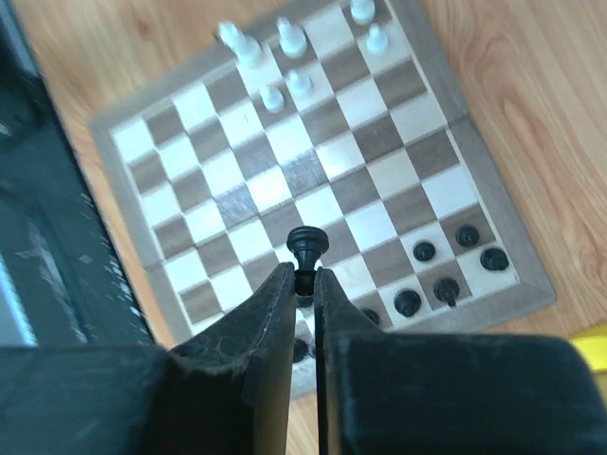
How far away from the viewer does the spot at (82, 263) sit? approx. 398 mm
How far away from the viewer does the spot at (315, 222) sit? approx. 313 mm
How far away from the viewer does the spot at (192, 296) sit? approx. 342 mm
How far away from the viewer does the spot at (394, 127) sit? approx. 295 mm
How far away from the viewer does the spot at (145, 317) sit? approx. 384 mm
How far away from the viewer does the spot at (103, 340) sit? approx. 395 mm
